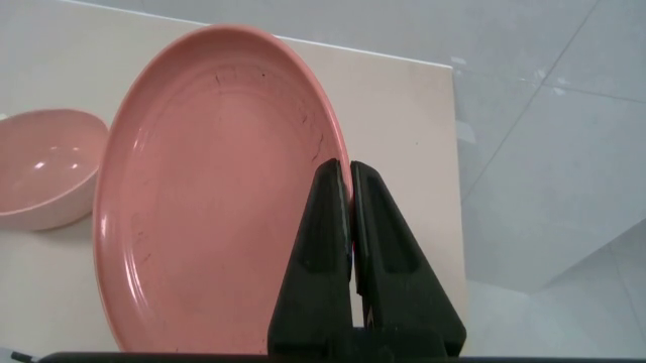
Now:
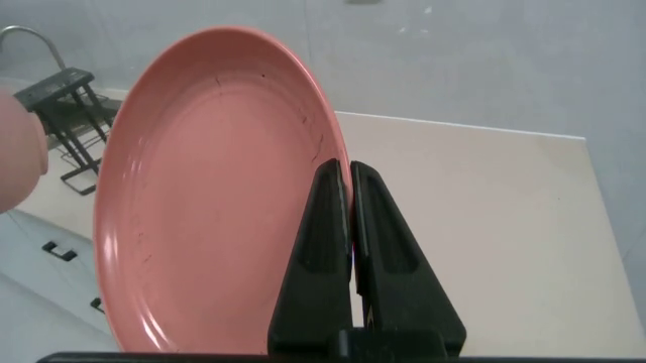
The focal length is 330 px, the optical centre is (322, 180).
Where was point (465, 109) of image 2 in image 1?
[329, 24]
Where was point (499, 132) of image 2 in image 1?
[363, 57]
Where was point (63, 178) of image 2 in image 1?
out of view
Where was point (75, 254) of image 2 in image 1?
out of view
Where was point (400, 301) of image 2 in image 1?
on the gripper
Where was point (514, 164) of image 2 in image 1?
[373, 100]
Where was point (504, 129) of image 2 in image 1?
[371, 52]
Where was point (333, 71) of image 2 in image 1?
out of view
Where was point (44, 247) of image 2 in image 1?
out of view
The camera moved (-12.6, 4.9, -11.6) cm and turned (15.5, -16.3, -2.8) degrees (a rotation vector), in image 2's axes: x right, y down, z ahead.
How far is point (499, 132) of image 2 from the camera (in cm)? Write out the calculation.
Match in image 1: (363, 57)
Lens distortion: small
With the camera's turn undone = (363, 57) rotated by (-15.5, 16.3, 2.8) degrees = (463, 151)
Shift in x = 463 − 499 = -36 px
Pixels from centre = 463 − 322 = 141 px
Depth = (focal length × move right − pixels from centre × move ahead) / shift = (330 × (-12.6) − 141 × (-11.6)) / (-36) = (-4158 − (-1635.6)) / (-36) = -2522.4 / (-36) = 70.1 cm
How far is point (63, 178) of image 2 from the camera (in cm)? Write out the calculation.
Match in image 1: out of view, so can't triangulate
Depth by eye ≈ 75.2 cm
